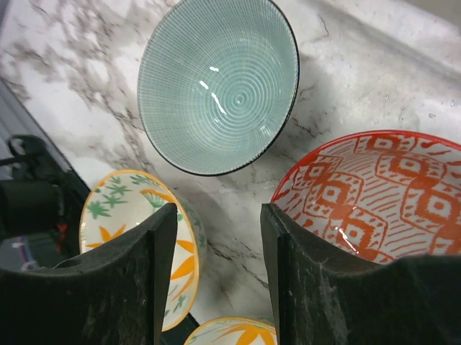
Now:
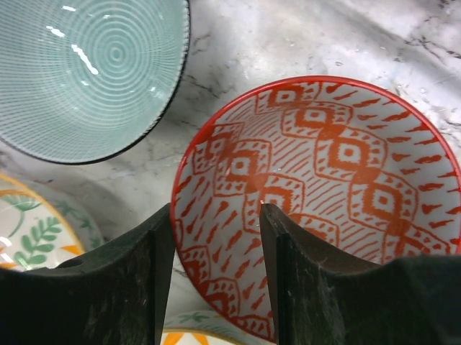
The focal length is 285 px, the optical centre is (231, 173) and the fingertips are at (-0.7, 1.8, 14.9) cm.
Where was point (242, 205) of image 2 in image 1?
[324, 227]
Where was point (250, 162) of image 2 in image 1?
[340, 193]
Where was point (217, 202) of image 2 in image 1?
[304, 218]
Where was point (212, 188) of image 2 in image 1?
[302, 205]
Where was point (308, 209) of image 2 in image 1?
[386, 249]
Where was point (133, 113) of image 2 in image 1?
[246, 143]
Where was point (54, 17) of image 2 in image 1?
[202, 73]
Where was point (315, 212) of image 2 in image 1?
[393, 253]
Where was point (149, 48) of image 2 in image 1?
[264, 96]
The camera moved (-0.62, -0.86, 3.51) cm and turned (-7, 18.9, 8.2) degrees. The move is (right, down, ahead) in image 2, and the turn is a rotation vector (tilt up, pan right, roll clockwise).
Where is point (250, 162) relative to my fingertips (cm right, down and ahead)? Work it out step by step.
In image 1: (340, 193)
Lens distortion: small, but there's too little parallax to triangulate reliably
Estimated depth ≈ 14.7 cm
Right of the camera = (x - centre x) × depth / focal length = (250 - 231) × 14.7 / 285 = 1.0 cm
Down from the camera = (y - centre y) × depth / focal length = (162 - 173) × 14.7 / 285 = -0.6 cm
Offset = (right, down, depth) - fingertips = (1.0, -0.6, 14.7) - (-0.7, 1.8, 14.9) = (1.7, -2.4, -0.2) cm
Between the fingers? no
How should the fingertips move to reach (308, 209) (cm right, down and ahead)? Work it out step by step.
In image 1: (386, 249)
Lens distortion: small
Without the rotation = (386, 249) rotated by (7, -18.9, -8.2) degrees = (283, 193)
Parallax in x = 283 - 308 = -25 px
Pixels from centre = 283 - 231 = 52 px
Depth = (focal length × move right - pixels from centre × move ahead) / parallax = (285 × (-0.62) - 52 × 3.51) / (-25) = (-176.7 - 182.52) / (-25) = -359.22 / (-25) = 14.4 cm
Right of the camera = (x - centre x) × depth / focal length = (308 - 231) × 14.4 / 285 = 3.9 cm
Down from the camera = (y - centre y) × depth / focal length = (209 - 173) × 14.4 / 285 = 1.8 cm
Offset = (right, down, depth) - fingertips = (3.9, 1.8, 14.4) - (-0.7, 1.8, 14.9) = (4.6, 0.0, -0.5) cm
Between the fingers? maybe
